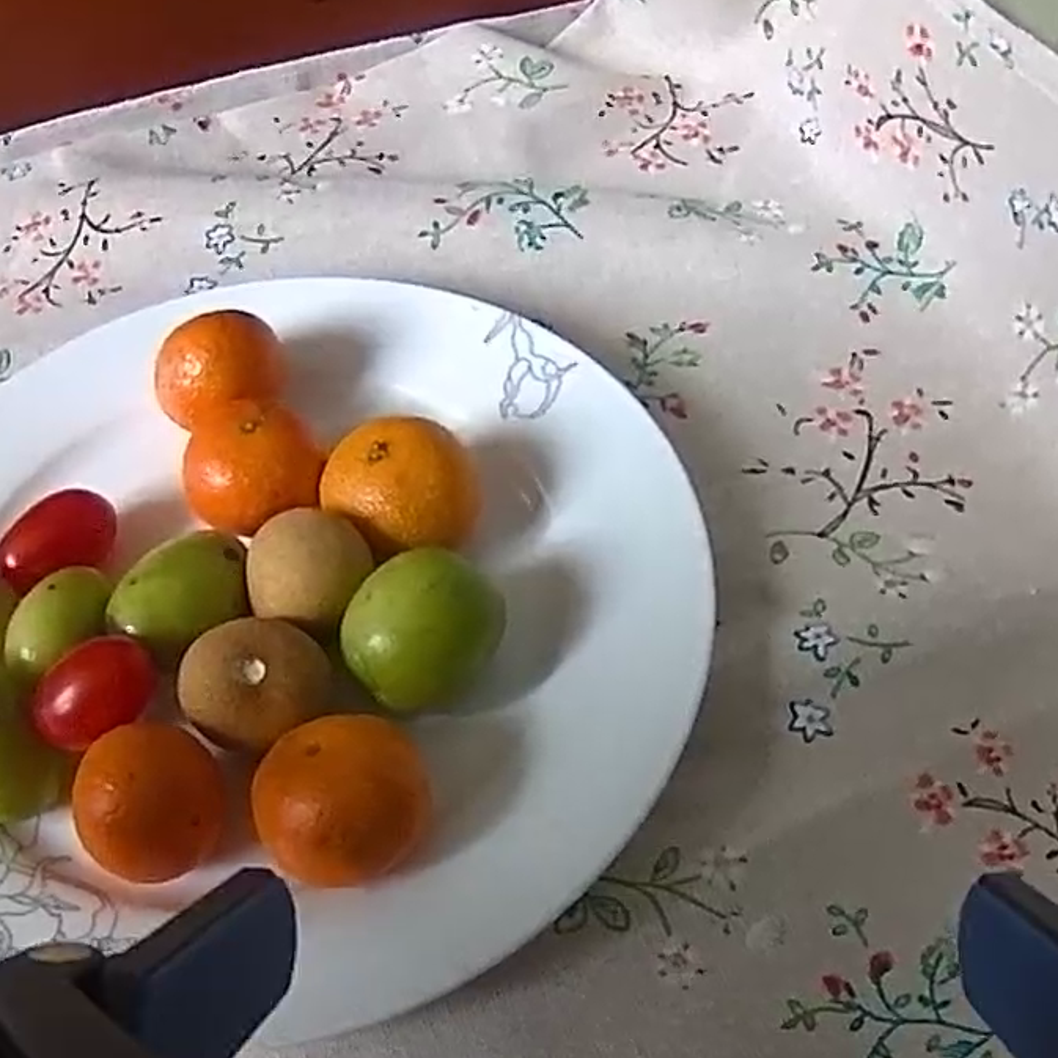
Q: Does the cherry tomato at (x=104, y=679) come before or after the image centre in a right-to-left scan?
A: after
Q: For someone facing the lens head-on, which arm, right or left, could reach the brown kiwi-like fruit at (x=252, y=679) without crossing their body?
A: right
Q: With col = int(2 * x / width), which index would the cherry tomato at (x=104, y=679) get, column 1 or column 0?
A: column 0
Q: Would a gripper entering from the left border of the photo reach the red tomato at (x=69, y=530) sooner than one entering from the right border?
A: yes
